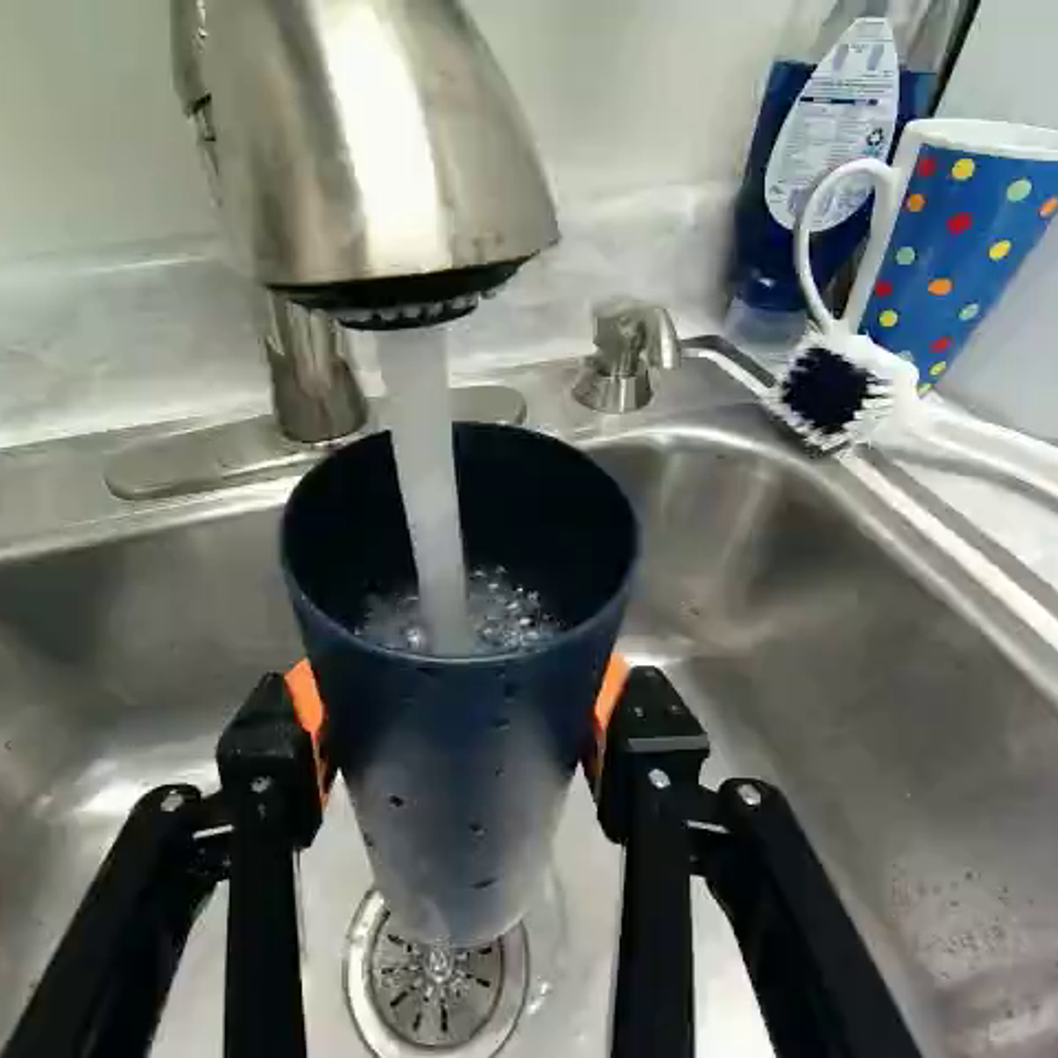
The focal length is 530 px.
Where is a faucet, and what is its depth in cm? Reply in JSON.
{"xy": [378, 177], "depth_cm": 7.0}
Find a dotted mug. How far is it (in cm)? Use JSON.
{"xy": [970, 197], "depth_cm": 25.1}
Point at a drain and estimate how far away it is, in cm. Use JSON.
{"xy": [422, 997], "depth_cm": 31.3}
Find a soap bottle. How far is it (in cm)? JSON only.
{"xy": [854, 76], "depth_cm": 28.4}
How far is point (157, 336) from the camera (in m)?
0.34
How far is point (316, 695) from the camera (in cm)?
14.9
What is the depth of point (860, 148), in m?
0.30
